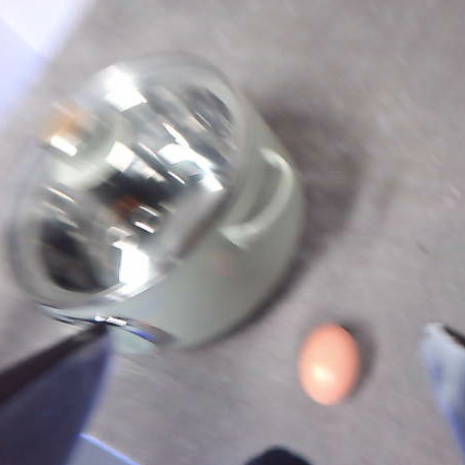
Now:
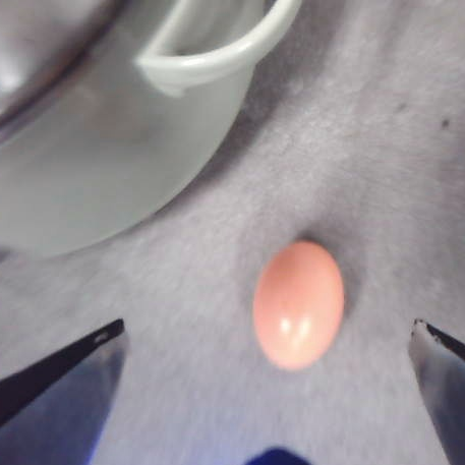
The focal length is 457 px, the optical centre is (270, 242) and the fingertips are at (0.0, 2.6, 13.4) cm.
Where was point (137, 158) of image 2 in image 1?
[231, 280]
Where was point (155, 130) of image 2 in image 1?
[239, 269]
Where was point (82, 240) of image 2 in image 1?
[206, 331]
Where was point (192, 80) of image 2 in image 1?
[251, 239]
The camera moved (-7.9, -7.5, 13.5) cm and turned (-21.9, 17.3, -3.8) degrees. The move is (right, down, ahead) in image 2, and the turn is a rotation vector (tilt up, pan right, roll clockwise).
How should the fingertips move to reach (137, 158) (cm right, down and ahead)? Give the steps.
In image 1: (231, 280)
Lens distortion: small
With the camera's turn undone = (231, 280) rotated by (21.9, -17.3, 3.8) degrees = (80, 87)
Parallax in y = 87 - 158 = -71 px
Pixels from centre = 87 - 242 = -155 px
Depth = (focal length * move down - pixels from centre * move ahead) / parallax = (457 * (-7.5) - (-155) * 13.5) / (-71) = (-3427.5 - (-2092.5)) / (-71) = -1335 / (-71) = 18.8 cm
Right of the camera = (x - centre x) * depth / focal length = (137 - 270) * 18.8 / 457 = -5.5 cm
Down from the camera = (y - centre y) * depth / focal length = (158 - 242) * 18.8 / 457 = -3.5 cm
Offset = (right, down, depth) - fingertips = (-5.5, -3.5, 18.8) - (0.0, 2.6, 13.4) = (-5.5, -6.1, 5.4) cm
Is that point where the fingertips would close? no
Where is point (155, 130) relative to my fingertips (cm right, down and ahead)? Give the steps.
In image 1: (239, 269)
Lens distortion: small
With the camera's turn undone = (239, 269) rotated by (21.9, -17.3, 3.8) degrees = (90, 75)
Parallax in x = 90 - 155 = -65 px
Pixels from centre = 90 - 270 = -180 px
Depth = (focal length * move right - pixels from centre * move ahead) / parallax = (457 * (-7.9) - (-180) * 13.5) / (-65) = (-3610.3 - (-2430)) / (-65) = -1180.3 / (-65) = 18.2 cm
Right of the camera = (x - centre x) * depth / focal length = (155 - 270) * 18.2 / 457 = -4.6 cm
Down from the camera = (y - centre y) * depth / focal length = (130 - 242) * 18.2 / 457 = -4.5 cm
Offset = (right, down, depth) - fingertips = (-4.6, -4.5, 18.2) - (0.0, 2.6, 13.4) = (-4.6, -7.1, 4.8) cm
Is that point where the fingertips would close? no
